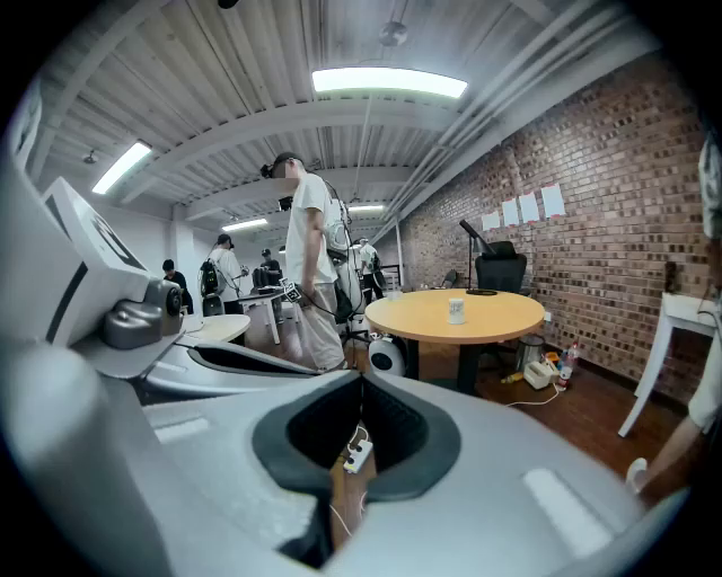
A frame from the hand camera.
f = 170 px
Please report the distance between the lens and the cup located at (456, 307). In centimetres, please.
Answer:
62cm.
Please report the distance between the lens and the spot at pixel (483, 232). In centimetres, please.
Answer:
211cm.
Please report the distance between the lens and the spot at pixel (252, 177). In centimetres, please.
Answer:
272cm.
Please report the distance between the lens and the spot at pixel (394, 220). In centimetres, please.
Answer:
536cm.
